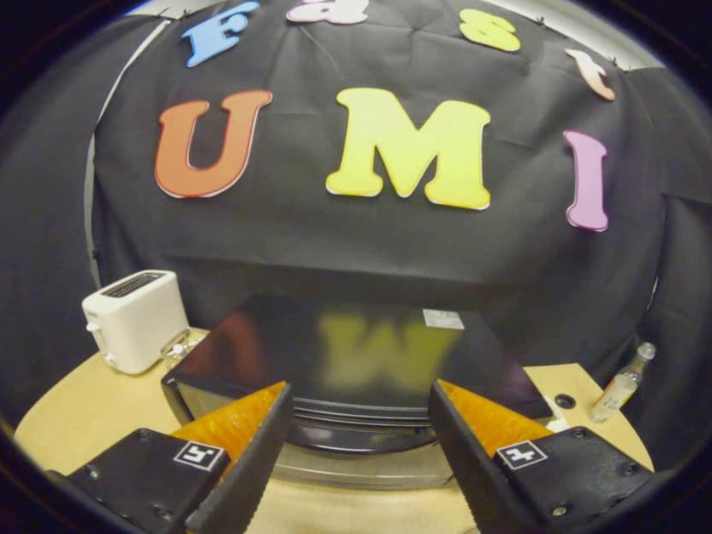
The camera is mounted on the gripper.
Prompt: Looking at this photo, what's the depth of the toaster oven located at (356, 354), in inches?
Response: 9.8 inches.

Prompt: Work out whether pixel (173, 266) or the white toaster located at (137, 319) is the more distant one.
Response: Pixel (173, 266).

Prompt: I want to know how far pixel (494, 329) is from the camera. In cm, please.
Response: 60.0 centimeters.

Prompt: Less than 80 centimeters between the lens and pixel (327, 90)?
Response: Yes.

